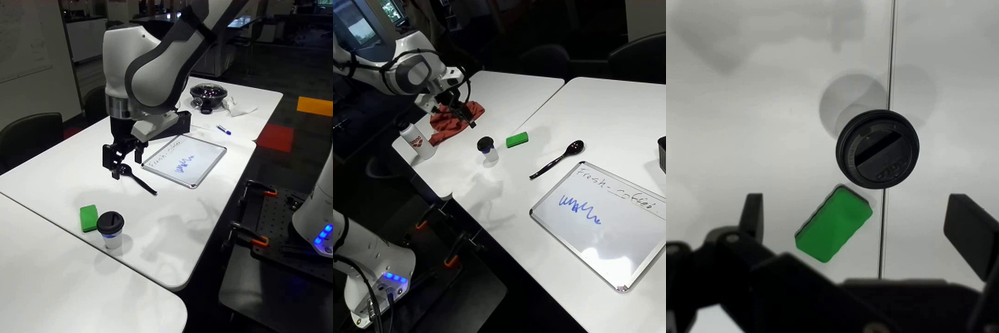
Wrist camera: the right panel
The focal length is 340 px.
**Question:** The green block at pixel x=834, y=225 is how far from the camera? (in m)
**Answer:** 0.44 meters

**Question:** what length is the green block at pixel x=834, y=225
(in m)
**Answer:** 0.11 meters

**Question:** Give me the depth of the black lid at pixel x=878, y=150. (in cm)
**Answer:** 31 centimeters

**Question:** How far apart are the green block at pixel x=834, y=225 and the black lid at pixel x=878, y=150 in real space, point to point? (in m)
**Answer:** 0.16 meters

